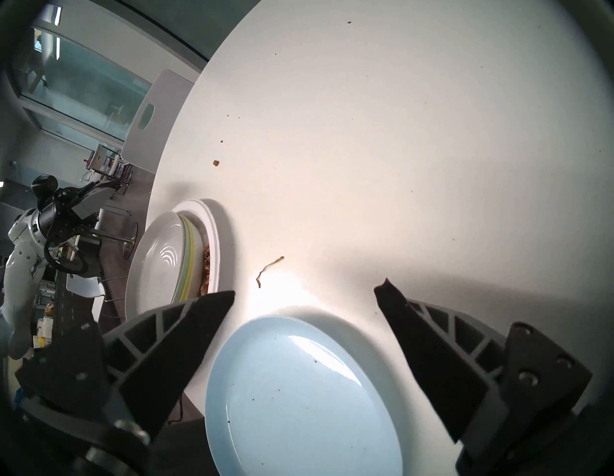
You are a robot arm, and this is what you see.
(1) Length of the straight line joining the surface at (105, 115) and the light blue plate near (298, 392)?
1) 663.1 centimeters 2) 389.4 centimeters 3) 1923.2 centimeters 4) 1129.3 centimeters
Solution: 2
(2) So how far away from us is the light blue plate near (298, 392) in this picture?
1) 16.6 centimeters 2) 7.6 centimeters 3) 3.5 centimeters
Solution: 1
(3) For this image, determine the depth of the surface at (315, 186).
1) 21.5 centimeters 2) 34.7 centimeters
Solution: 1
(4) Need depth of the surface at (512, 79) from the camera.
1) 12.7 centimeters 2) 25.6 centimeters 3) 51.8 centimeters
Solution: 1
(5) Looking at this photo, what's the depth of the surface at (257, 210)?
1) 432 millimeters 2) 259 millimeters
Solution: 2
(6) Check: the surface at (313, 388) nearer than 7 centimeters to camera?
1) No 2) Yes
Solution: 1
